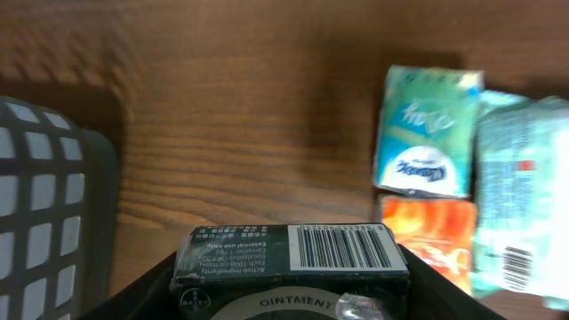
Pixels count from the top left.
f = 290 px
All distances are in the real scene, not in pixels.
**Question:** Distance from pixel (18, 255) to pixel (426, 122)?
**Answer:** approx. 25.0cm

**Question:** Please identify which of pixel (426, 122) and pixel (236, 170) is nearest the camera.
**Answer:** pixel (426, 122)

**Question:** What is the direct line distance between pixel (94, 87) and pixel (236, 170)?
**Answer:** approx. 15.9cm

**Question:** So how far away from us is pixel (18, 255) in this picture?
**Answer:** approx. 16.8cm

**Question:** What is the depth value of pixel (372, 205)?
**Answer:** approx. 20.2cm

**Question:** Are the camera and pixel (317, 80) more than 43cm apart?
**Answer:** no

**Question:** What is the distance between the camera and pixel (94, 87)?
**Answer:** approx. 26.2cm

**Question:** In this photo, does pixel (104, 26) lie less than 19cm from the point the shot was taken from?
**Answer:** no

